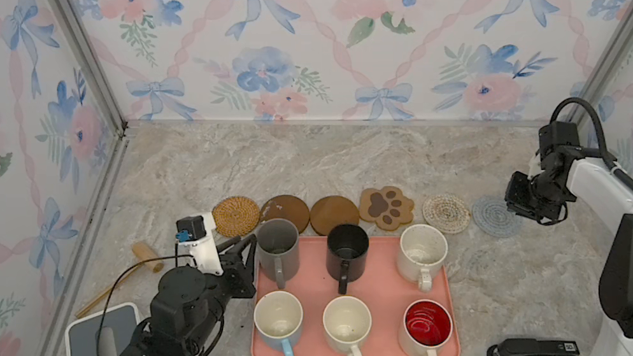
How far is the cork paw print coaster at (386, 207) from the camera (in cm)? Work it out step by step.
True size ≈ 12.0 cm
Endpoints: (359, 207), (412, 207)
Apparent size = 412 - 359 = 53 px
Focal length ≈ 480 px
Depth = focal length * true size / apparent size = 480 * 12.0 / 53 = 108.7 cm
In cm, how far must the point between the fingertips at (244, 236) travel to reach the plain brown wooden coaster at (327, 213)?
30.3
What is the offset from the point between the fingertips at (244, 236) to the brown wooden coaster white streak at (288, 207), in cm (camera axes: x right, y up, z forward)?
5.3, 2.7, 27.8
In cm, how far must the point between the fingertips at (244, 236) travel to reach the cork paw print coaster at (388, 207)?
39.5
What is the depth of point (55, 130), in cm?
99.0
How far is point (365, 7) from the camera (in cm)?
101.9
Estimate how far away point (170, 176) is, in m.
1.13
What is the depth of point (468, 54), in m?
1.11
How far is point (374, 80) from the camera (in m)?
1.18
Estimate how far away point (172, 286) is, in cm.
58.1
